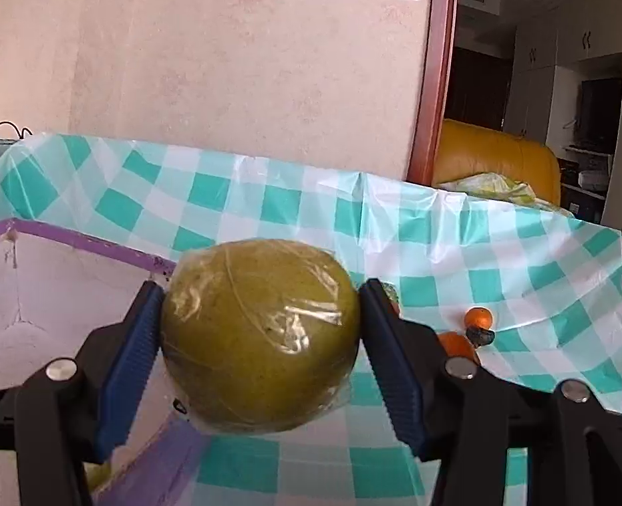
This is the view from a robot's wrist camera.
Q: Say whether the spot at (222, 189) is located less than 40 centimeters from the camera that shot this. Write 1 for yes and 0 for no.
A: 0
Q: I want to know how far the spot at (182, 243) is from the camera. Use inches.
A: Approx. 21.5 inches
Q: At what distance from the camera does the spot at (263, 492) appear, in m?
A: Approx. 0.265 meters
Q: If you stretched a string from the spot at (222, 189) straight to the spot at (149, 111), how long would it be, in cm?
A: Approx. 54.6 centimeters
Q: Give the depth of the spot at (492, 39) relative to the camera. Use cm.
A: Approx. 415.8 centimeters
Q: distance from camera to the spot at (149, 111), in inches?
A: Approx. 39.4 inches
